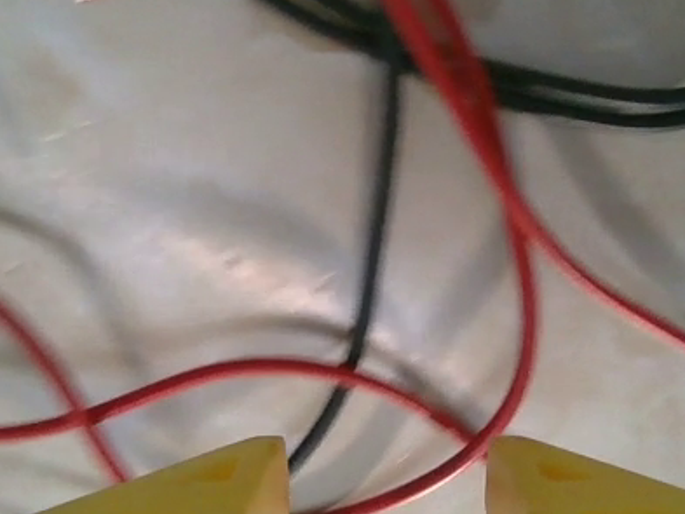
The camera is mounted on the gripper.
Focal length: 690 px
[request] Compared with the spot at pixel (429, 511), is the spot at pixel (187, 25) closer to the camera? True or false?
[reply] true
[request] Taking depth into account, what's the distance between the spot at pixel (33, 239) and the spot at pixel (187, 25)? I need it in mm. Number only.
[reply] 50
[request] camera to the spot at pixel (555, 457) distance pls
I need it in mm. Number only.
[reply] 83
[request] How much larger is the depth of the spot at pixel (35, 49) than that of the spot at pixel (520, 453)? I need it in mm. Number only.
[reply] 30
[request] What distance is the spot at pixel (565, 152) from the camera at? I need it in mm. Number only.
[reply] 112
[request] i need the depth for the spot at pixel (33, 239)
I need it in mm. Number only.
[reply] 128
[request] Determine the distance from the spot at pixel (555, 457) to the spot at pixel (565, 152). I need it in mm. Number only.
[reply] 52
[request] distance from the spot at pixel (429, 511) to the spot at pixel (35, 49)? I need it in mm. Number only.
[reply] 116
